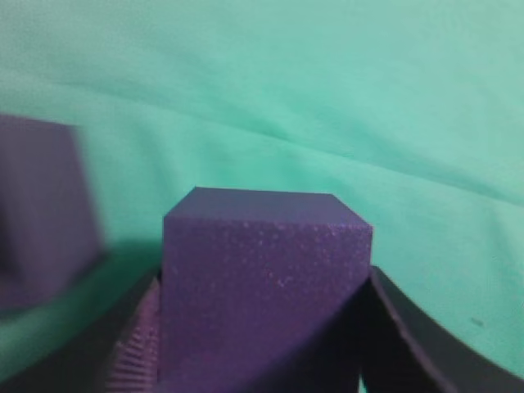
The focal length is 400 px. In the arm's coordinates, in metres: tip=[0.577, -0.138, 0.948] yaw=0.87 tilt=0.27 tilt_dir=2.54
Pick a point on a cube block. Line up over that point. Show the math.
Cube block: pixel (262, 279)
Where the gripper would land: (260, 266)
Offset right in the picture ~ 0.001 m
Offset up in the picture ~ 0.002 m
Picture right, in the arm's axes = (cos(yaw), sin(yaw)) = (cos(0.87), sin(0.87)) = (0.645, 0.764)
Picture up, in the arm's axes = (-sin(yaw), cos(yaw)) = (-0.764, 0.645)
Move = offset right * picture right + offset up * picture up = 0.001 * (0.645, 0.764) + 0.002 * (-0.764, 0.645) = (-0.001, 0.002) m
Target = tip + move = (0.577, -0.138) + (-0.001, 0.002) = (0.576, -0.136) m
Distance to move = sqrt((-0.001)**2 + 0.002**2) = 0.002 m
Lined up before the move (within 0.02 m)? 0.002 < 0.02, so yes
